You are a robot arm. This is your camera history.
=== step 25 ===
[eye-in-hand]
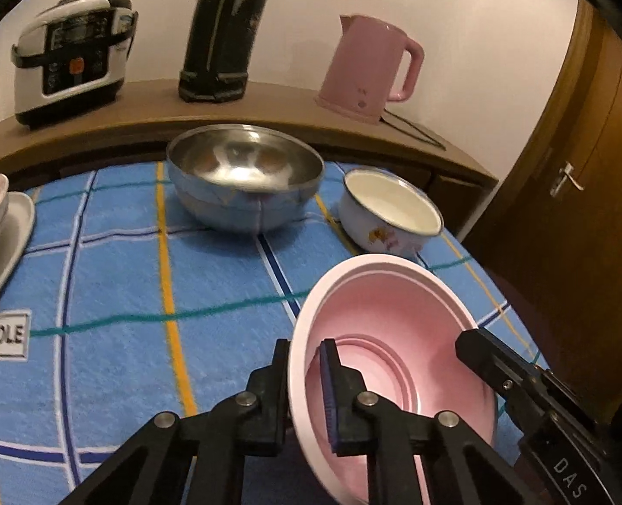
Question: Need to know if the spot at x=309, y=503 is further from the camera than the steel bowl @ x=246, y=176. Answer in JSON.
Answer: {"answer": false}

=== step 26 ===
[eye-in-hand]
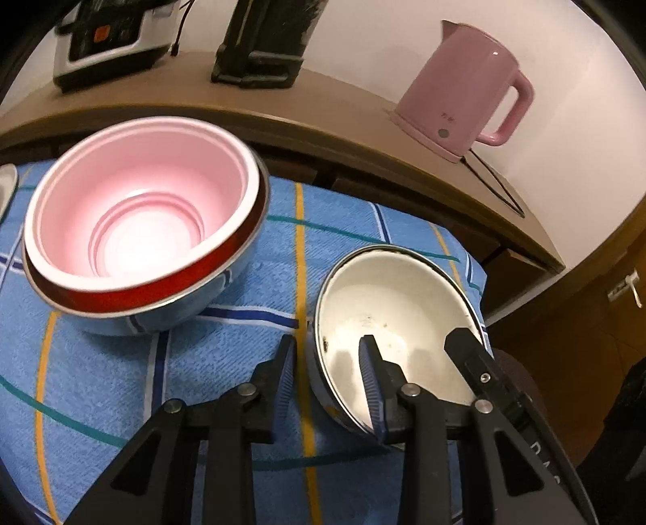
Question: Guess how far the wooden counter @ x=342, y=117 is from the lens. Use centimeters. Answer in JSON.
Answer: {"answer_cm": 24.5}

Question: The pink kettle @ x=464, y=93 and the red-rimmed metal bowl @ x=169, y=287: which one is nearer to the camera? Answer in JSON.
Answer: {"answer": "red-rimmed metal bowl"}

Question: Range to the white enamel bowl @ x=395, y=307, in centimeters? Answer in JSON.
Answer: {"answer_cm": 15.1}

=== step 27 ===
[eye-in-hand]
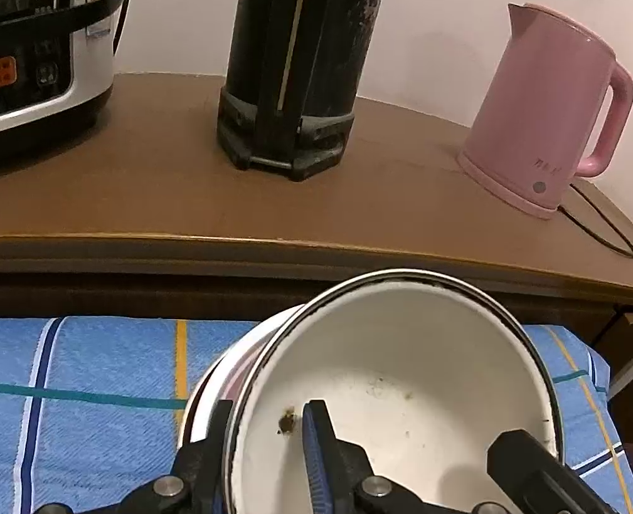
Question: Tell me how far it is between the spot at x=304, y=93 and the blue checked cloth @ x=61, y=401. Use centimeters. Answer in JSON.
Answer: {"answer_cm": 24.1}

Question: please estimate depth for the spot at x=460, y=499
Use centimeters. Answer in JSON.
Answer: {"answer_cm": 11.6}

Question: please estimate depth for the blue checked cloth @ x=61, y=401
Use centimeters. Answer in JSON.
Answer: {"answer_cm": 15.3}

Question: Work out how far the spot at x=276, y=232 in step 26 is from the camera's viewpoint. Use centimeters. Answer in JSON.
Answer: {"answer_cm": 16.9}

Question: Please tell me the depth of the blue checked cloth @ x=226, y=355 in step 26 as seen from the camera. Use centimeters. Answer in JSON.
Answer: {"answer_cm": 11.4}

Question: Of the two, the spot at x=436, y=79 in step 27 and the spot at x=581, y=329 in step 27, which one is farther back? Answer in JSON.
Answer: {"answer": "spot at x=436, y=79 in step 27"}

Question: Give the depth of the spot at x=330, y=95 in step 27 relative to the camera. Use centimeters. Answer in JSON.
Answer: {"answer_cm": 26.9}

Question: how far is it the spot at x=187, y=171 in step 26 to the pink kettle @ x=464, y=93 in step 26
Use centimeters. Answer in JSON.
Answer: {"answer_cm": 36.6}

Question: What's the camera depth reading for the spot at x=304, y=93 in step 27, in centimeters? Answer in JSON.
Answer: {"answer_cm": 24.9}

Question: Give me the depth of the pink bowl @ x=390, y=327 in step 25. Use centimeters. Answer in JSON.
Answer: {"answer_cm": 13.9}

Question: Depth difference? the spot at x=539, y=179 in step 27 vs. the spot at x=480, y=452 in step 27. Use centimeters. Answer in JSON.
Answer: {"answer_cm": 25.2}

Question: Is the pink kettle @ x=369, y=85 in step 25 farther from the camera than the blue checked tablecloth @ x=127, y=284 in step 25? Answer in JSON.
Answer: {"answer": true}

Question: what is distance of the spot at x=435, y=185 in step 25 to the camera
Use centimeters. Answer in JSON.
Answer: {"answer_cm": 55.6}

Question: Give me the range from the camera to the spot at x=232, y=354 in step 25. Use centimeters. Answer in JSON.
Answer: {"answer_cm": 13.8}

